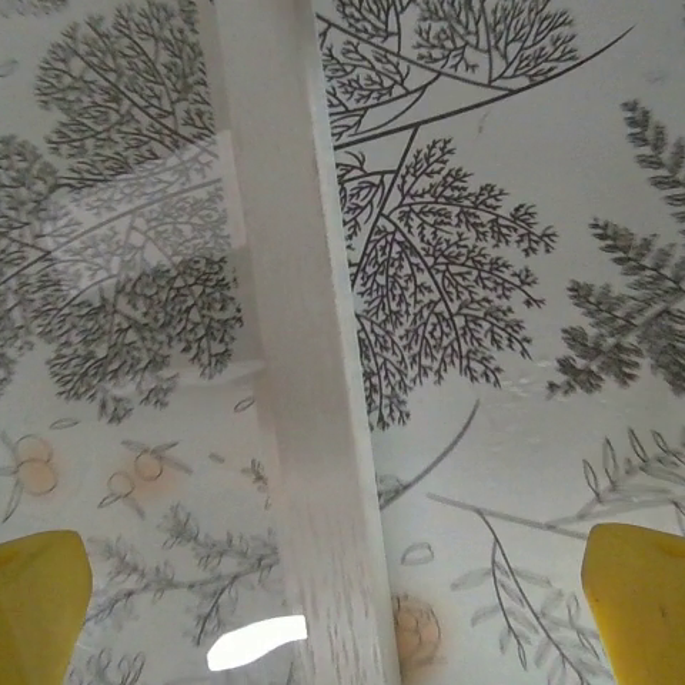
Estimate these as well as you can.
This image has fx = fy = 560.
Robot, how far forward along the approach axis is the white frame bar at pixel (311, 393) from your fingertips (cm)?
Along the tool axis, the white frame bar at pixel (311, 393) sits beyond the tool tip by 3.2 centimeters.
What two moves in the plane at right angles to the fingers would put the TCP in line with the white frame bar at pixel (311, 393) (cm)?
Lining the jaws up with the white frame bar at pixel (311, 393) requires a translation of 0.5 centimeters to the left and 1.2 centimeters up.
